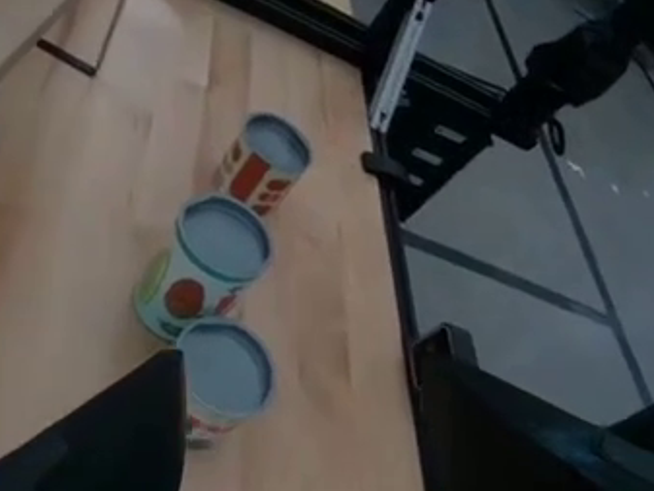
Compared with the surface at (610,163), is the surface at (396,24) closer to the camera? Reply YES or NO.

YES

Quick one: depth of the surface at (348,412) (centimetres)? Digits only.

46.1

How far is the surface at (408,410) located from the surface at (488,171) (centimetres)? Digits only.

210.3

